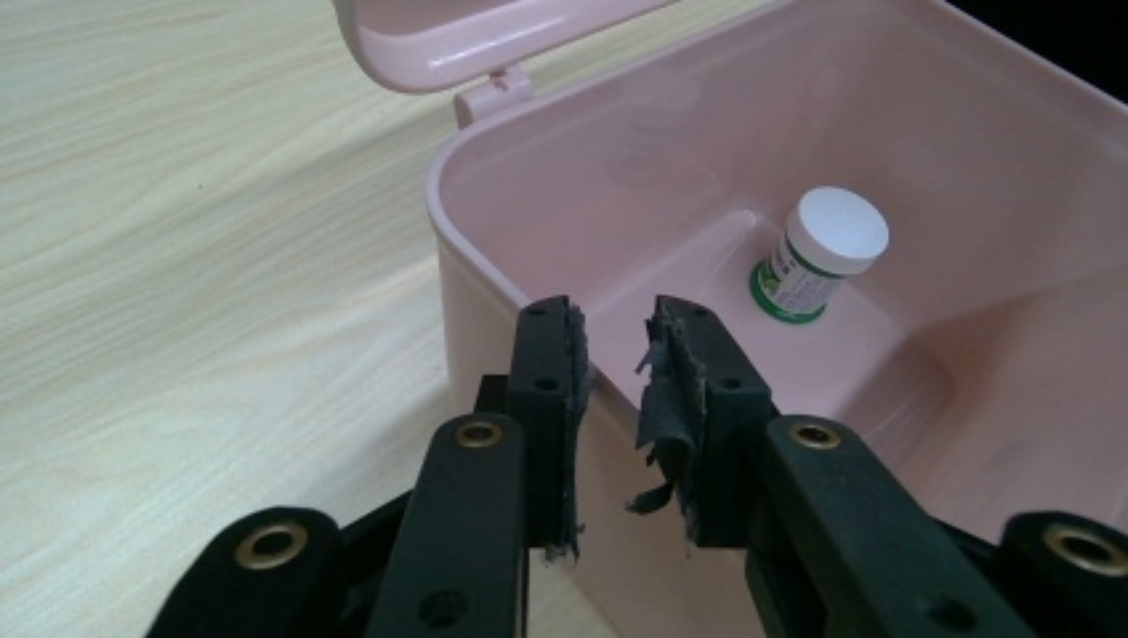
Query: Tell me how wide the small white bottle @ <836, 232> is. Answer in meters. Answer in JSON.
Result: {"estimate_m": 0.032}
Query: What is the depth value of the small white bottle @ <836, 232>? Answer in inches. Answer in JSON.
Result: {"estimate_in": 9.4}
